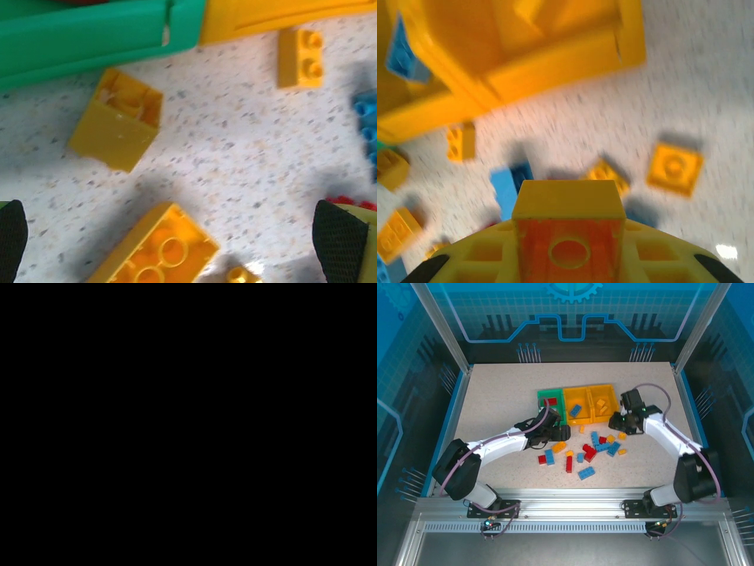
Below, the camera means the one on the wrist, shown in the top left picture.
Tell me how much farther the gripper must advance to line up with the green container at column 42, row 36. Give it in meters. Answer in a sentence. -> Along where the gripper points, the separation between its tips and the green container at column 42, row 36 is 0.051 m.
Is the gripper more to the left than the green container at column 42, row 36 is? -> no
